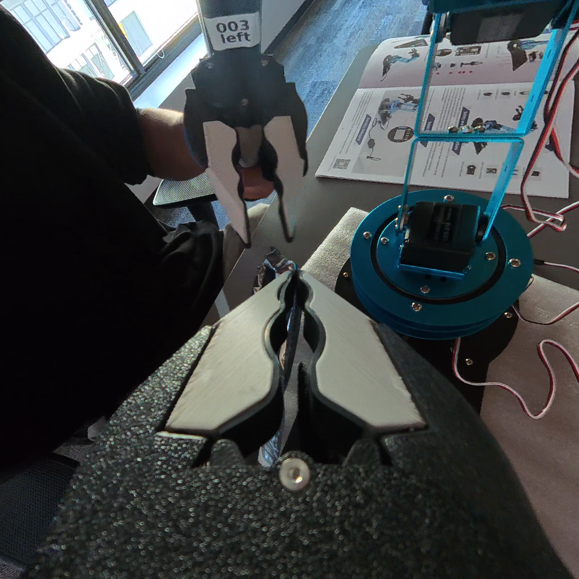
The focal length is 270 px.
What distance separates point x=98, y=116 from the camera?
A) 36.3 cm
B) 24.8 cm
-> A)
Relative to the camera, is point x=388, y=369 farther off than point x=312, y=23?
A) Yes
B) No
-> B)
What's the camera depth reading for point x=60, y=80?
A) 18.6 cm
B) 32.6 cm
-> B)
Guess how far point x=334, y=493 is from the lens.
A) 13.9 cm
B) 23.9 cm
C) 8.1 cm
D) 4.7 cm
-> D)
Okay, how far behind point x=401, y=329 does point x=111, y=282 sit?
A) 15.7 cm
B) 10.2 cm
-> A)
